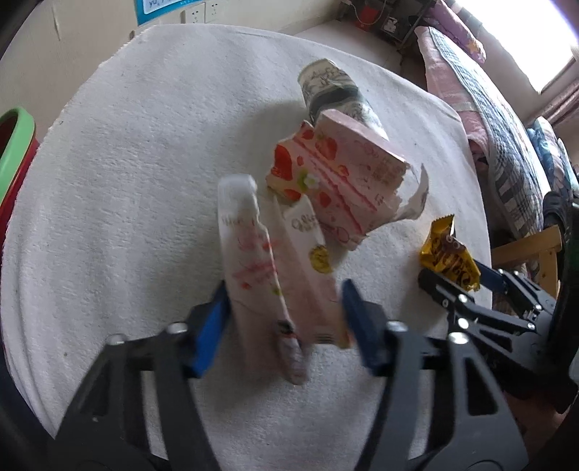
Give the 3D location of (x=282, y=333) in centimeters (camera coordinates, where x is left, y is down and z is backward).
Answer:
(0.2, 5.1, -9.8)

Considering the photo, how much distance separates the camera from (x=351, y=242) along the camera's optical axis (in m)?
0.137

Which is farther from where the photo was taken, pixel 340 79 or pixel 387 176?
pixel 340 79

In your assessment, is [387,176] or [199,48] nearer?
[387,176]

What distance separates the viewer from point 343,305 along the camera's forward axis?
3.97 inches

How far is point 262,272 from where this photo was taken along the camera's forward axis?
0.100 meters

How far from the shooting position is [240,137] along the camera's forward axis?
154 millimetres

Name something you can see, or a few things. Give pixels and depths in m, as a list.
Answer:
- crushed printed paper cup (333, 87): 0.139 m
- white towel (127, 163): 0.127 m
- torn strawberry carton (337, 174): 0.122 m

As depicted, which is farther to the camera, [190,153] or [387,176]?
[190,153]

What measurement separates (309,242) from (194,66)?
21.0 cm

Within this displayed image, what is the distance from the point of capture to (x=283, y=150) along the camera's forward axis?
123 millimetres

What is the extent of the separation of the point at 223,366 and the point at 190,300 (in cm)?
4.3

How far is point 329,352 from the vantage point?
12.4cm

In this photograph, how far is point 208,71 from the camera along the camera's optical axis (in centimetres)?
17.0

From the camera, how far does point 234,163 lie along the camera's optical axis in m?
0.147

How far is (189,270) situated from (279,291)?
5.7 centimetres

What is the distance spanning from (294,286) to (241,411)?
90mm

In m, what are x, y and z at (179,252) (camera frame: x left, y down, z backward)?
(0.065, 0.015, -0.121)
